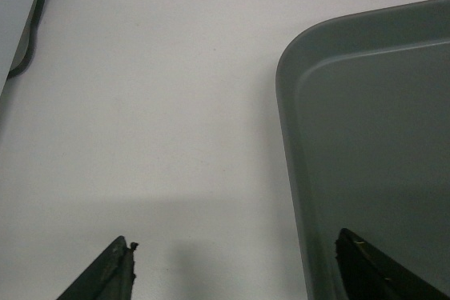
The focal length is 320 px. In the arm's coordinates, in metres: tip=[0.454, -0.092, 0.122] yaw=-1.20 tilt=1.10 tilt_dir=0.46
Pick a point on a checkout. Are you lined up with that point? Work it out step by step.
Checkout: at (163, 117)
Where the gripper would land if lowered vertically: (237, 265)
Error right in the image ≈ -0.031 m
Error up in the image ≈ 0.077 m
Image right, in the arm's axes = (cos(yaw), sin(yaw)) = (cos(-1.20), sin(-1.20)) = (0.362, -0.932)
Image up, in the arm's axes = (-sin(yaw), cos(yaw)) = (0.932, 0.362)
Move = error right × image right + error up × image up = -0.031 × (0.362, -0.932) + 0.077 × (0.932, 0.362) = (0.061, 0.057) m
Target = tip + move = (0.454, -0.092) + (0.061, 0.057) = (0.515, -0.035) m
Distance to move = √(0.061² + 0.057²) = 0.083 m
Lined up (within 0.02 m)? 0.083 ≥ 0.02, so no
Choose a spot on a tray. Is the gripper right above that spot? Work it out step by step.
Tray: at (371, 132)
Where the gripper would land if lowered vertically: (237, 265)
Error right in the image ≈ 0.059 m
Error up in the image ≈ 0.047 m
Image right, in the arm's axes = (cos(yaw), sin(yaw)) = (cos(-1.20), sin(-1.20)) = (0.362, -0.932)
Image up, in the arm's axes = (-sin(yaw), cos(yaw)) = (0.932, 0.362)
Move = error right × image right + error up × image up = 0.059 × (0.362, -0.932) + 0.047 × (0.932, 0.362) = (0.065, -0.038) m
Target = tip + move = (0.454, -0.092) + (0.065, -0.038) = (0.519, -0.130) m
Distance to move = √(0.065² + (-0.038)²) = 0.075 m
Lined up (within 0.02 m)? 0.075 ≥ 0.02, so no
